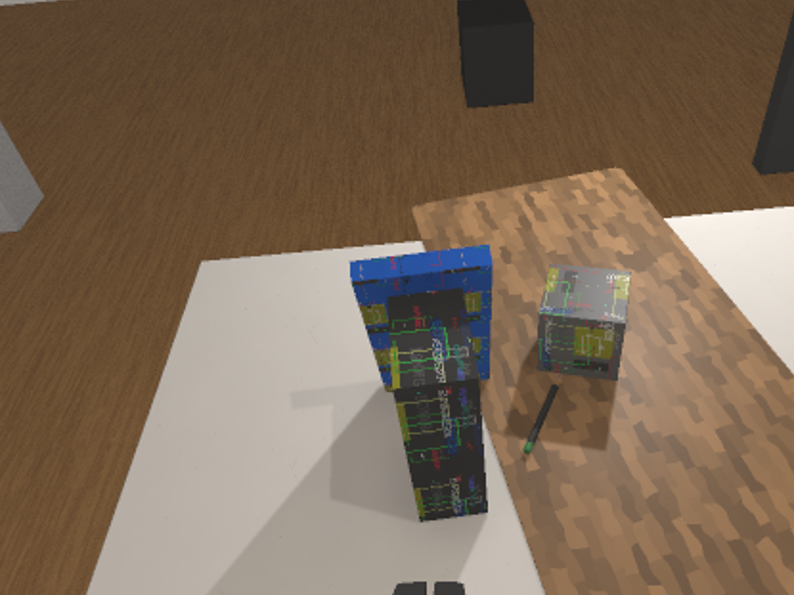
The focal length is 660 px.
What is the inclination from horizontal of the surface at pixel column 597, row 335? Roughly 90 deg.
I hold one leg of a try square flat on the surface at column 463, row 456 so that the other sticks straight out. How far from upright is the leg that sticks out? Roughly 90 deg.
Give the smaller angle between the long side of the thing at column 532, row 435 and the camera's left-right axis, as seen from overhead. Roughly 62 deg.
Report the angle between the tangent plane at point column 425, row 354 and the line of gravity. Roughly 90 deg.
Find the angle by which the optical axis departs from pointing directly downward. Roughly 50 deg.
